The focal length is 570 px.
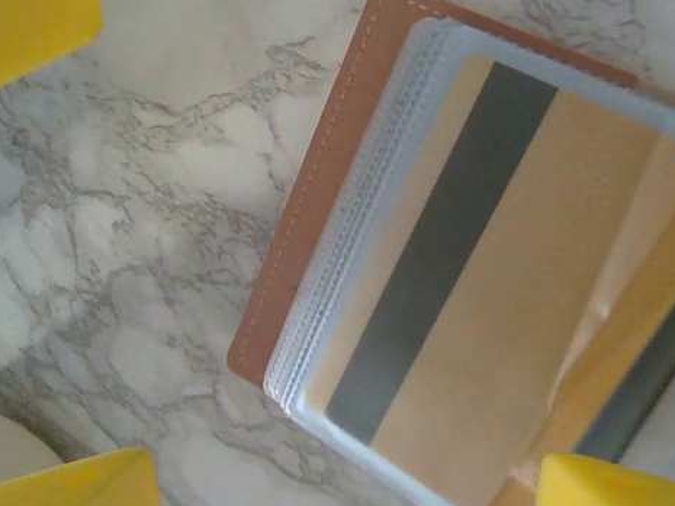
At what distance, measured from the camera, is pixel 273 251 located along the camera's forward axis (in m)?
0.15

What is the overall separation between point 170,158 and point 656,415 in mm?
136

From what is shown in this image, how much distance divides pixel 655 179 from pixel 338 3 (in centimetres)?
8.1

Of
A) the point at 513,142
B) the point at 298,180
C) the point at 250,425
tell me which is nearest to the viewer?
the point at 513,142

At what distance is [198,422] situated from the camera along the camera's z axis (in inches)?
6.89

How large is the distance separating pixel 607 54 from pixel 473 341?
6.3 cm

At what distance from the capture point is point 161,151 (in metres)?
0.17

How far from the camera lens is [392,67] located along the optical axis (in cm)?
12.2

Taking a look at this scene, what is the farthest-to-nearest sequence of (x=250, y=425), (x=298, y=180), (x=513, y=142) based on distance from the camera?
(x=250, y=425) → (x=298, y=180) → (x=513, y=142)

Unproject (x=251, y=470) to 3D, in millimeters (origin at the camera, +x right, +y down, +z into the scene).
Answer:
(-25, 64, 168)

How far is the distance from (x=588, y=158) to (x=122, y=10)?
0.445 ft

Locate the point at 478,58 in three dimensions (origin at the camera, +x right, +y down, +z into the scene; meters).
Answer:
(0.026, -0.037, 0.107)

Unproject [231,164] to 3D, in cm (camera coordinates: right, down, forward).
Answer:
(-2.9, -2.4, 15.6)

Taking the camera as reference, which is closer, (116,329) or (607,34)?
(607,34)

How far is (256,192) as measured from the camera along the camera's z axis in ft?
0.50

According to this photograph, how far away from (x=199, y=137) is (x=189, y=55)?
0.02 metres

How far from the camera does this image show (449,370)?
0.385ft

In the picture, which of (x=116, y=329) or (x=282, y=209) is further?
(x=116, y=329)

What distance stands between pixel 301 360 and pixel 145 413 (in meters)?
0.08

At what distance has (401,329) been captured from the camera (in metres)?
0.12

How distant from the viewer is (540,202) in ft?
0.34

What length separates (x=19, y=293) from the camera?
0.20 m

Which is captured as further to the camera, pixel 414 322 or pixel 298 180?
pixel 298 180
